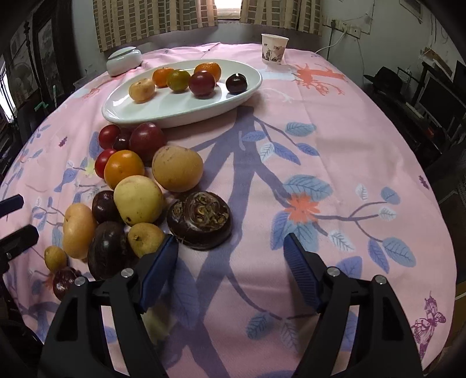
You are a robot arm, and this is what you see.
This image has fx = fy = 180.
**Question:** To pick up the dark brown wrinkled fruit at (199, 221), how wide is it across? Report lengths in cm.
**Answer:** 4.0 cm

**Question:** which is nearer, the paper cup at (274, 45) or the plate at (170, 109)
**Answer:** the plate

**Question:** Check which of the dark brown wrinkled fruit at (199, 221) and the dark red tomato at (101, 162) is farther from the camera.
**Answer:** the dark red tomato

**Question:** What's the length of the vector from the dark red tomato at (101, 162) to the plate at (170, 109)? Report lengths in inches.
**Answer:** 4.9 in

